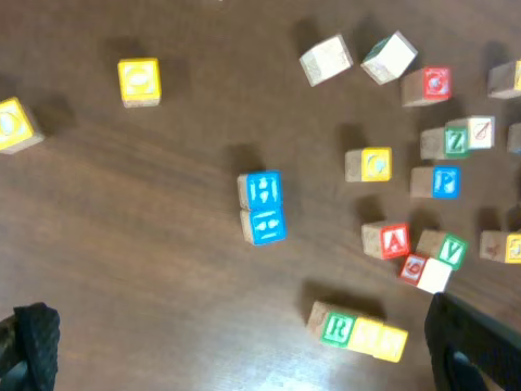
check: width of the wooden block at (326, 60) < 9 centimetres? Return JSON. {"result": true}
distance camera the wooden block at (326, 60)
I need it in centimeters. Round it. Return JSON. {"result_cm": 32}
